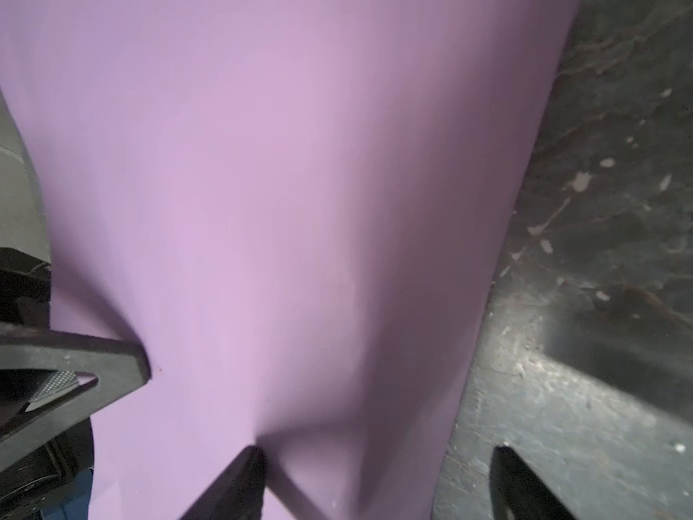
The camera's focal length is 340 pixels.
The distance between the lens and the point at (465, 451) is 141 millimeters.
The point at (490, 405) sits 128 millimeters from the camera.
Measured from the camera, the point at (130, 441) is 163 millimeters away.
